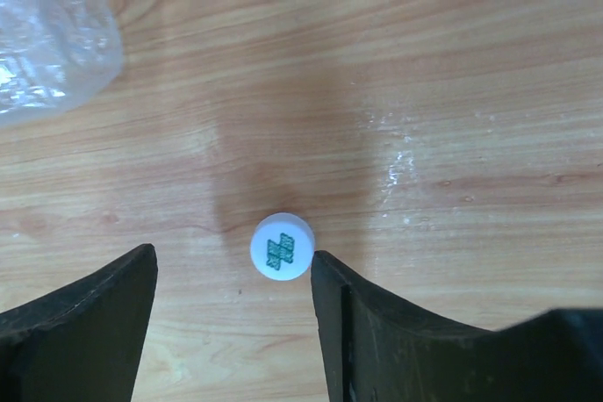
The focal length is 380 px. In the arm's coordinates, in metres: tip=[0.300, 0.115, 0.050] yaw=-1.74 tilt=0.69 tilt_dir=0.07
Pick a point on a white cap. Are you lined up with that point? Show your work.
White cap: pixel (283, 241)
Spot straight below the gripper: (251, 229)
Error right in the image ≈ 0.017 m
Error up in the image ≈ -0.002 m
Image right, in the arm's axes = (cos(yaw), sin(yaw)) = (cos(-1.74), sin(-1.74)) = (-0.168, -0.986)
Image up, in the arm's axes = (-sin(yaw), cos(yaw)) = (0.986, -0.168)
Move = error right × image right + error up × image up = 0.017 × (-0.168, -0.986) + (-0.002) × (0.986, -0.168) = (-0.005, -0.016) m
New position = tip + move = (0.300, 0.115) + (-0.005, -0.016) = (0.295, 0.099) m
Length of the move = √((-0.005)² + (-0.016)²) = 0.017 m
Lined up (within 0.02 m)? 0.017 < 0.02, so yes
